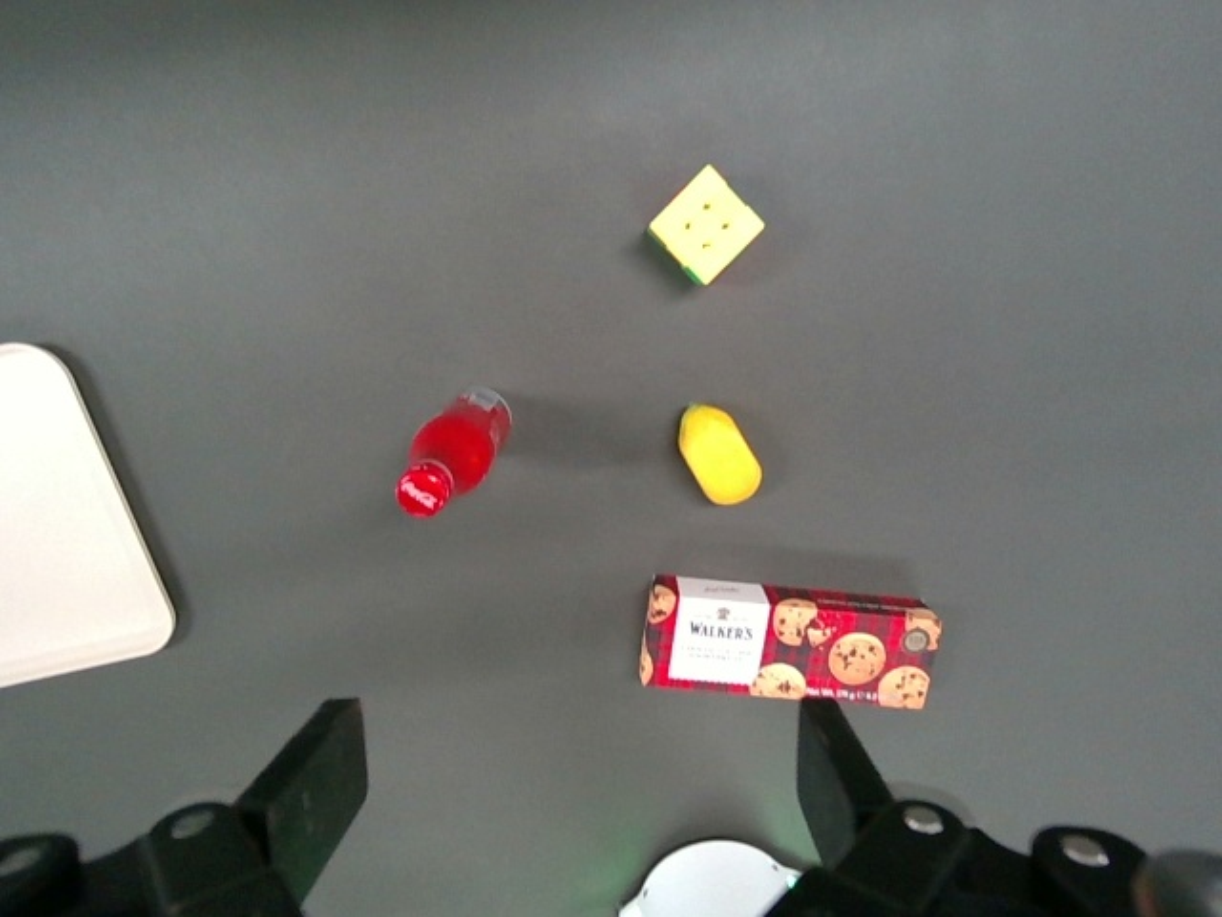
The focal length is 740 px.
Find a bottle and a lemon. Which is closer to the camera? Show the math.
Bottle: pixel (451, 453), depth ≈ 45.0 cm
Lemon: pixel (718, 457), depth ≈ 54.8 cm
Compare the depths: 45.0 < 54.8
Closer to the camera: bottle
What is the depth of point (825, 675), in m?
0.611
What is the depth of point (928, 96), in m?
0.530
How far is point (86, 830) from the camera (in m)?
0.676
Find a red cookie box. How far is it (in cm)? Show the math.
Pixel: (732, 639)
Opposite edges: (646, 629), (932, 656)
Apparent size = √((932 − 646)² + (656 − 629)²) = 287 px
True size ≈ 23.9 cm
Depth = focal length × true size ÷ apparent size = 740 × 23.9 ÷ 287 = 61.6 cm
